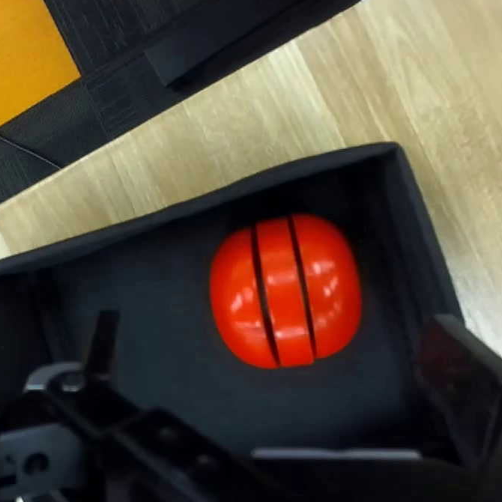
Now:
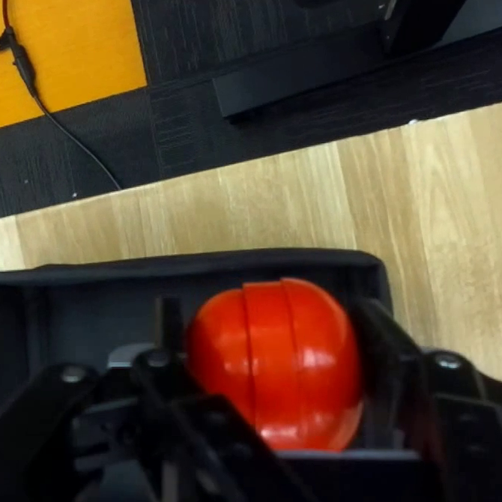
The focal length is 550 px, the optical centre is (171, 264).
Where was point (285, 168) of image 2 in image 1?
[251, 82]
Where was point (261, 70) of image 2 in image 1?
[189, 29]
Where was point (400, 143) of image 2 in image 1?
[358, 22]
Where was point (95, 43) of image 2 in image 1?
[18, 48]
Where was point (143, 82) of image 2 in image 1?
[76, 74]
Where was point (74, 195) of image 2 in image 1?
hidden
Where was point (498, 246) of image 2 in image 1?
[483, 97]
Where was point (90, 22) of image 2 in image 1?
[7, 29]
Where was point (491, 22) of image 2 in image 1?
out of view
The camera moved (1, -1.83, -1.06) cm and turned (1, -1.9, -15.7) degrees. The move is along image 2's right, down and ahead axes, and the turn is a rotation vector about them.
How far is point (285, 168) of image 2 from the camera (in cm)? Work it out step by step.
In image 1: (251, 82)
Lens distortion: small
Corrected for the turn = (251, 82) rotated by (-1, 1.9, 15.7) degrees = (314, 122)
Shift in y = 122 − 168 = -46 px
Pixels from centre = 122 − 264 = -142 px
Depth = (focal length × move down − pixels from centre × move ahead) ÷ shift = (550 × (-1.83) − (-142) × (-1.06)) ÷ (-46) = (-1006.5 − 150.52) ÷ (-46) = -1157.02 ÷ (-46) = 25.2 cm
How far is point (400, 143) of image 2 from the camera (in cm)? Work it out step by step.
In image 1: (358, 22)
Lens distortion: small
Corrected for the turn = (358, 22) rotated by (-1, 1.9, 15.7) degrees = (435, 92)
Shift in y = 92 − 143 = -51 px
Pixels from centre = 92 − 264 = -172 px
Depth = (focal length × move down − pixels from centre × move ahead) ÷ shift = (550 × (-1.83) − (-172) × (-1.06)) ÷ (-51) = (-1006.5 − 182.32) ÷ (-51) = -1188.82 ÷ (-51) = 23.3 cm
